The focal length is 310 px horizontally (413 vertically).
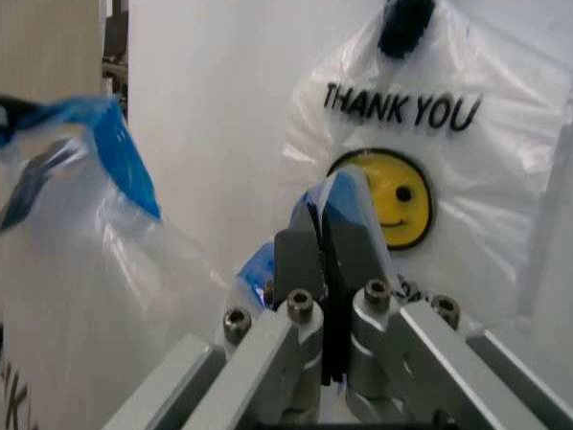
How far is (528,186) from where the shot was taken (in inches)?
10.47

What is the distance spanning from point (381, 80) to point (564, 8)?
159mm

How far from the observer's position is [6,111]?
225 millimetres

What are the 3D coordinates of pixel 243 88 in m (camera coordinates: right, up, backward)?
(-0.075, 0.167, -0.547)

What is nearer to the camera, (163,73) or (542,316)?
(542,316)

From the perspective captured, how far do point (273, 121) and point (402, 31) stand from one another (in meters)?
0.23

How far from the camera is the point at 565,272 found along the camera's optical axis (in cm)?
27.9

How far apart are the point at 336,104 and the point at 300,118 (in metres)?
0.06

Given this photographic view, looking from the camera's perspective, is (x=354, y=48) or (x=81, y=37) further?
(x=81, y=37)

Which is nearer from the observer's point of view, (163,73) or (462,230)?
(462,230)

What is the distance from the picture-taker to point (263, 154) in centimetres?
52.1

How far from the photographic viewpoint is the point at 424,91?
332mm

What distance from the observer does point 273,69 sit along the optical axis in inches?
19.65

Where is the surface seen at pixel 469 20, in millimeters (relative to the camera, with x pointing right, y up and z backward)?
(184, 146, -311)

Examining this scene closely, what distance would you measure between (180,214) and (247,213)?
0.763 feet

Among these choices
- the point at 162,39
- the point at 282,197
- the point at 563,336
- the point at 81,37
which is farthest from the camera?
the point at 81,37

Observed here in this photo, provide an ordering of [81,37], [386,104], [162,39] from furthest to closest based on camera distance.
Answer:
[81,37] → [162,39] → [386,104]

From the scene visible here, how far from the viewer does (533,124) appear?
0.866 feet

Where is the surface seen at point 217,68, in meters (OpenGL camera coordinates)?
(-0.131, 0.211, -0.594)

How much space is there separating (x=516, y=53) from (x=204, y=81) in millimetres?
515

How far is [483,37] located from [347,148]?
15.8 cm

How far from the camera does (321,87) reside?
404 millimetres

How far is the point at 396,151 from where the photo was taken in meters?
0.36
